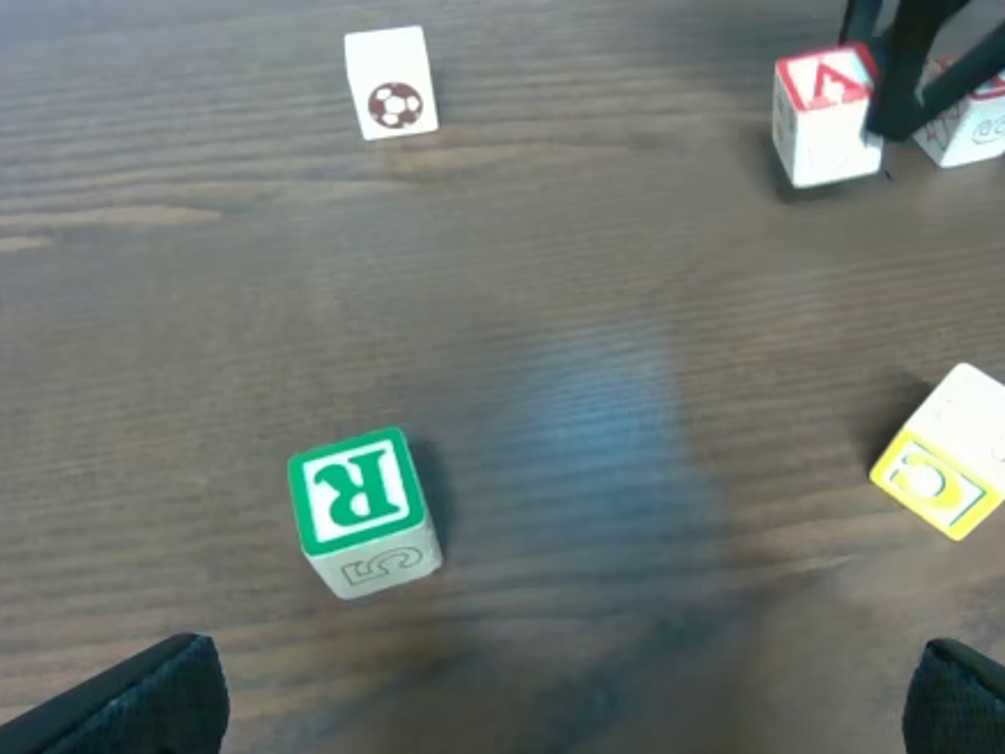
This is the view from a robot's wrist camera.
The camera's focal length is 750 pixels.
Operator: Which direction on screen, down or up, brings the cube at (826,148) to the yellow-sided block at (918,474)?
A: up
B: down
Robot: B
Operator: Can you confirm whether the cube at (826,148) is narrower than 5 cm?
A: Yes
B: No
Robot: A
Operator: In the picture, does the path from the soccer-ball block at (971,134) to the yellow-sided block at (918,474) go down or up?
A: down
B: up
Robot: A
